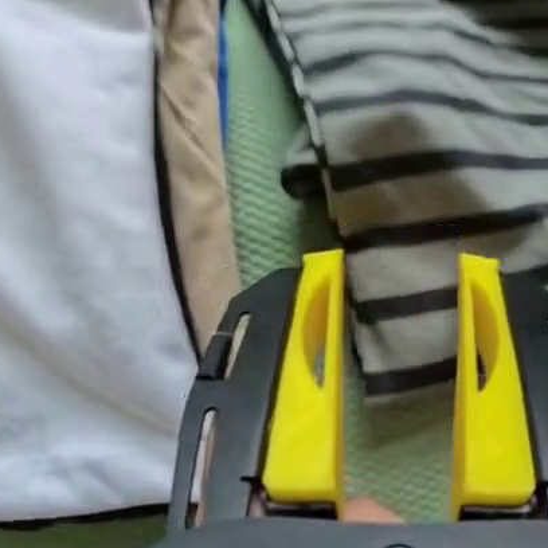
What depth would a depth sensor at the camera report for the spot at pixel (143, 339) in cm? Leave out the unit.
Answer:
12.6
Report the point-to-point distance between the spot at pixel (233, 106) and the spot at pixel (172, 374). I need it in cm. Leave out the unit.
Answer:
17.1
Tell me by how much the spot at pixel (188, 2) is farther from the camera than the spot at pixel (371, 480). I need it in cm. Leave out the unit.
Answer:
3.1
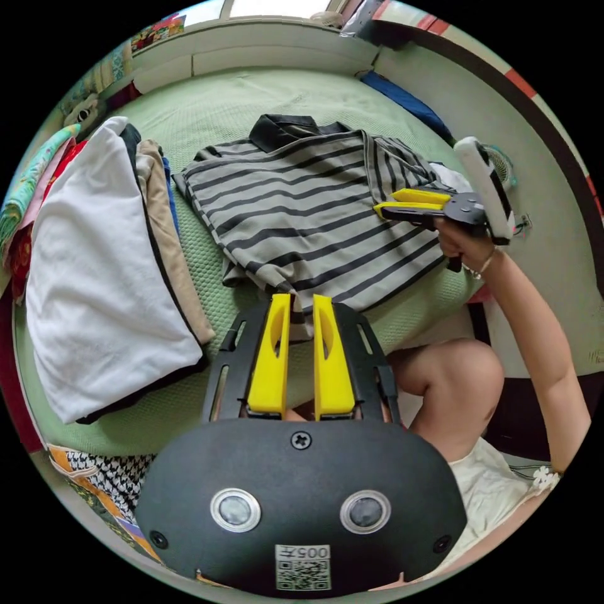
What depth would a depth sensor at the camera report for the spot at pixel (192, 194) in cm? Leave out the unit.
Answer:
18.9
Report the point-to-point distance between the spot at pixel (197, 265) and the spot at pixel (415, 288). I need it in cm. Leave out the unit.
Answer:
34.0
Tell me by how much the spot at pixel (415, 288) is farther from the camera than the spot at pixel (374, 358). I need it in cm. Leave out the unit.
Answer:
18.7
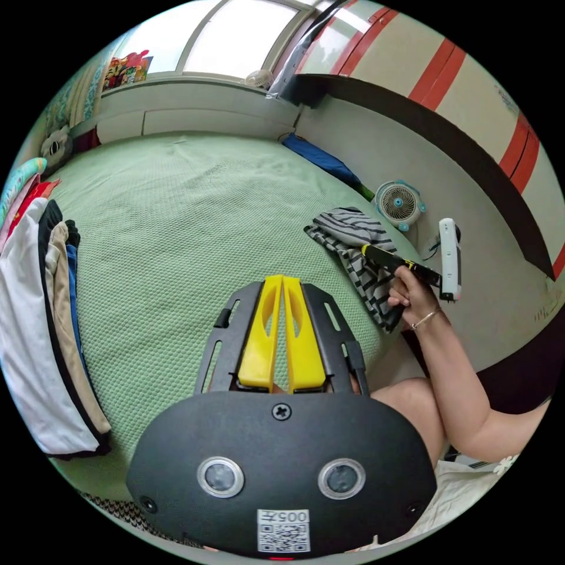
What depth would a depth sensor at the camera report for the spot at pixel (352, 186) in cm? Leave out the unit.
Answer:
97.1
Report the point-to-point distance between the spot at pixel (254, 264) and the spot at pixel (156, 186). I need it in cm. Leave out the unit.
Answer:
40.0
Tell me by how much the spot at pixel (292, 148) is farther from the camera than the spot at pixel (156, 186). I need it in cm. Leave out the unit.
Answer:
68.3
